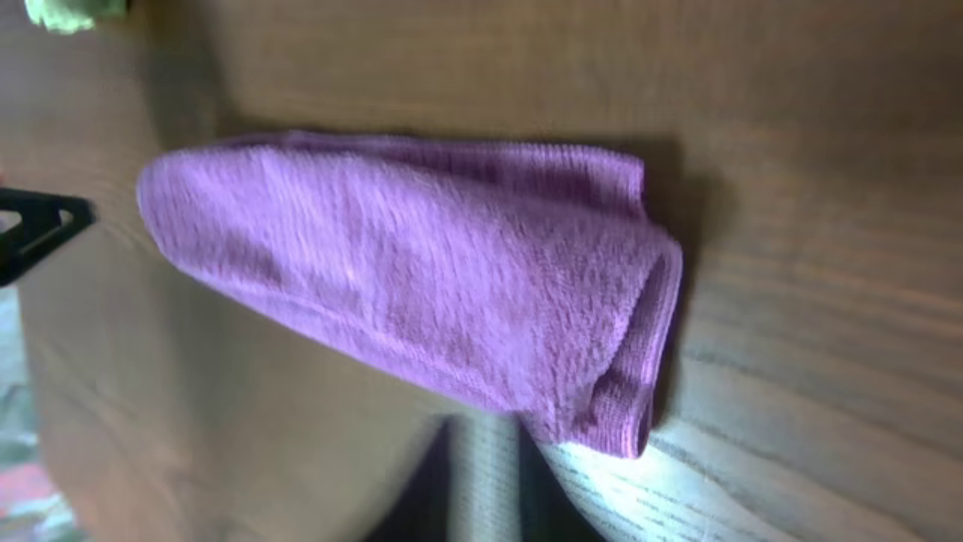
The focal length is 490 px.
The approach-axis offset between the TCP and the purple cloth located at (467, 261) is 3.6 in.
